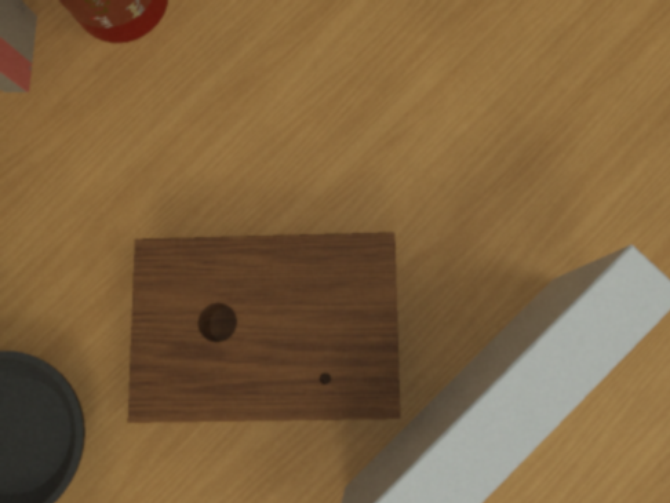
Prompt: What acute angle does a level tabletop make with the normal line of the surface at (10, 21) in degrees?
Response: 0

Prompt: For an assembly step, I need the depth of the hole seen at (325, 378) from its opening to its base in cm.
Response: 0.9

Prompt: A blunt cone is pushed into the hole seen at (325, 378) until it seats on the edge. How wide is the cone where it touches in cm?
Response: 0.5

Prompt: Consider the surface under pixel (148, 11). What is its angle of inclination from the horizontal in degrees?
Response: 89

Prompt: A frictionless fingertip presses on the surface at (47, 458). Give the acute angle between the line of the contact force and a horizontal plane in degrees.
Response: 90

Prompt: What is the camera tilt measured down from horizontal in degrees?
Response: 79

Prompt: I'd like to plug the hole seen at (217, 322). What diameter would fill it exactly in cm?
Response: 1.7

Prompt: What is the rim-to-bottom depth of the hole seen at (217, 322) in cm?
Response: 1.8

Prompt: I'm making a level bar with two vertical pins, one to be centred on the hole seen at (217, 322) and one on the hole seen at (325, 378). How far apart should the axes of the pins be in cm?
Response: 5.1

